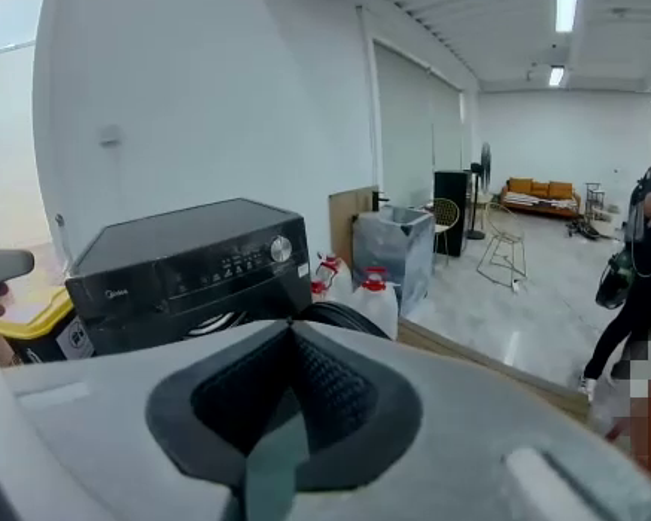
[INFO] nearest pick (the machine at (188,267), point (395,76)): The machine at (188,267).
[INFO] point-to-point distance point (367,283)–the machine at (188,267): 84.9cm.
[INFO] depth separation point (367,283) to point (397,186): 145.8cm.
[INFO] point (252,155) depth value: 114.5cm.
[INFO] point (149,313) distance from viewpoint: 40.8cm.
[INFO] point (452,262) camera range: 271.4cm.
